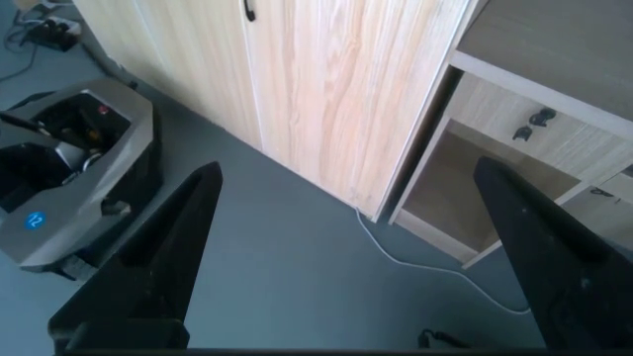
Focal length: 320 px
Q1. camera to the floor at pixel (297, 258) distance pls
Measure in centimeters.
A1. ~105.1 centimeters

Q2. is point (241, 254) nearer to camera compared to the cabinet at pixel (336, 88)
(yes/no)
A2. no

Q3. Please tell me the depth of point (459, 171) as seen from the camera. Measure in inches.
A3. ~43.5 inches

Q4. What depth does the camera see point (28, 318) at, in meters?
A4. ~0.914 meters

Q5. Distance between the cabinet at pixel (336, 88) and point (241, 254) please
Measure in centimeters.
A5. ~61.1 centimeters

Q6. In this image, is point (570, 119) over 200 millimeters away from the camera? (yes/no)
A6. yes

